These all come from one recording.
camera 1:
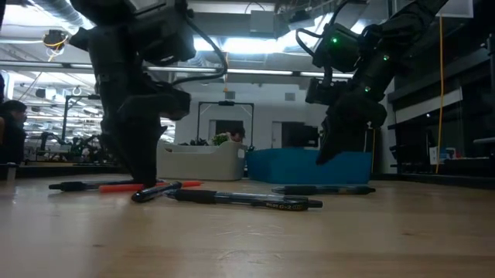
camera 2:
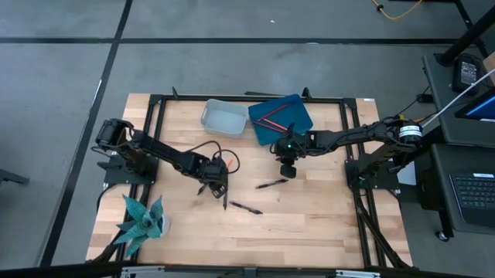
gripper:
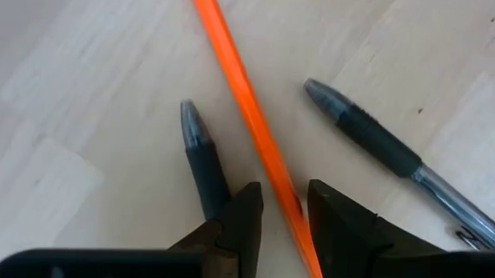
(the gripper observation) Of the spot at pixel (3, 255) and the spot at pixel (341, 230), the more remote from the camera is the spot at pixel (3, 255).
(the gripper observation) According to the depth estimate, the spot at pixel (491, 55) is 12 cm from the camera.
